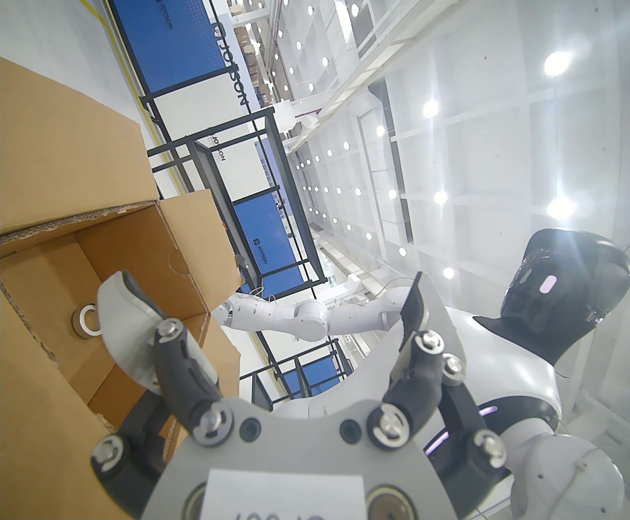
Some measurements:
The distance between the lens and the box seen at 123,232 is 0.39 m.
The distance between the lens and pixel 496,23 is 2.94 m.
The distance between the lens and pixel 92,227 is 0.38 m.
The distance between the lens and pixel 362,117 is 5.89 m.
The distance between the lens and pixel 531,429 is 0.31 m.
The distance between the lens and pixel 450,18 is 3.42 m.
